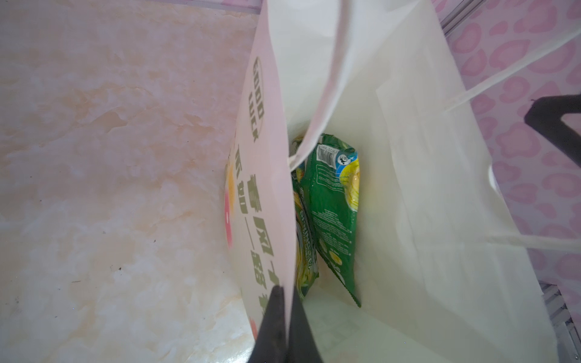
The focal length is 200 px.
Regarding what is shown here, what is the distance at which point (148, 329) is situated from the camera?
0.833 ft

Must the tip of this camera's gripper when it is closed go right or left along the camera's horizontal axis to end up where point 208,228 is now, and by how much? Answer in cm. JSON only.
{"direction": "left", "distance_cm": 11.2}

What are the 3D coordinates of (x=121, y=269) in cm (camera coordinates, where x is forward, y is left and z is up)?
(26.0, 20.8, -10.6)

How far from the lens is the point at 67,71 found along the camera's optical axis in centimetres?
29.6

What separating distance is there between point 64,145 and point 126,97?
0.101 meters

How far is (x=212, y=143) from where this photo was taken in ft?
1.101

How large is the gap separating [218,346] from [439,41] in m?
0.370

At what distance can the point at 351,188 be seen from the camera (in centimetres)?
17.9

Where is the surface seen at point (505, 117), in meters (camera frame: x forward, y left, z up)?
(0.556, -0.606, 0.163)

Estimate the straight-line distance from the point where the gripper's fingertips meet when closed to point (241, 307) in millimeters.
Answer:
236

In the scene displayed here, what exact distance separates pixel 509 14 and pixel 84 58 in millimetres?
929

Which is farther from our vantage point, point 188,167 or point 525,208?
point 525,208

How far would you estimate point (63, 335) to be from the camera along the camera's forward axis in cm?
23.0

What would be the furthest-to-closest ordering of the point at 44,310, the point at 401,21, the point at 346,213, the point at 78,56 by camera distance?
the point at 78,56
the point at 44,310
the point at 346,213
the point at 401,21

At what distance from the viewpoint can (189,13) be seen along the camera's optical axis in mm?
382

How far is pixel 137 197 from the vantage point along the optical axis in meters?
0.285

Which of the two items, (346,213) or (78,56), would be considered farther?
(78,56)

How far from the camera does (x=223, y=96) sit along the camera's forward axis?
36.2cm

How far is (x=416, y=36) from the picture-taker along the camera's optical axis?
0.416ft

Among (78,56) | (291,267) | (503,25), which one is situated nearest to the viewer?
(291,267)

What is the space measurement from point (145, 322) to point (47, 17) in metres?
0.440

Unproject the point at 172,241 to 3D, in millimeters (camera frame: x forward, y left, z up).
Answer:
(285, 156, -79)

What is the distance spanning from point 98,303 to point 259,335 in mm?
295

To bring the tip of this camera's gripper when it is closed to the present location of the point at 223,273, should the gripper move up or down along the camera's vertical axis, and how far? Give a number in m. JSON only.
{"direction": "down", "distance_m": 0.074}

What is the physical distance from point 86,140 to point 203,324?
0.287 m

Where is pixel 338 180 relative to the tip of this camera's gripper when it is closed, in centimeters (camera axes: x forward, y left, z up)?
(9.2, -5.0, 5.1)
